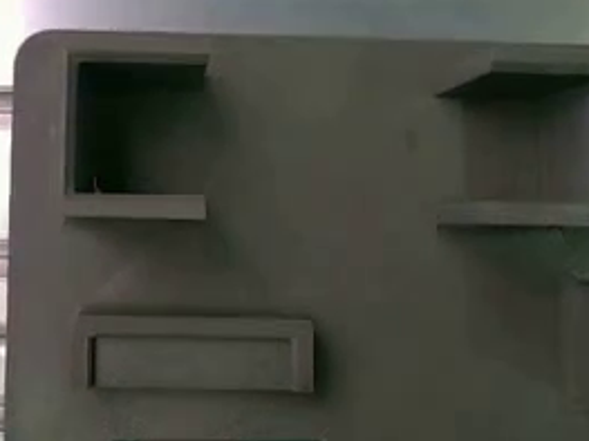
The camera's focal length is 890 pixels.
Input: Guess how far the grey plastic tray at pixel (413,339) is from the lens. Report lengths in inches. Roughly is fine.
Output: 9 in or so.
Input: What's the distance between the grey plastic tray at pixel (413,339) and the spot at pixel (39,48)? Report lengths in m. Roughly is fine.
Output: I'd say 0.12 m.
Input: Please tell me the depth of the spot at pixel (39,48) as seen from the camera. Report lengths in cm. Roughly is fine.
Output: About 22 cm from the camera.
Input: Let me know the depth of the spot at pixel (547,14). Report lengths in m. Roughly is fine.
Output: Maybe 0.25 m.
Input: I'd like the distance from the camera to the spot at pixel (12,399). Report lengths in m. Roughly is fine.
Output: 0.22 m from the camera.
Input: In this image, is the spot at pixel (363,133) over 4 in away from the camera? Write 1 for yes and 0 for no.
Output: 1
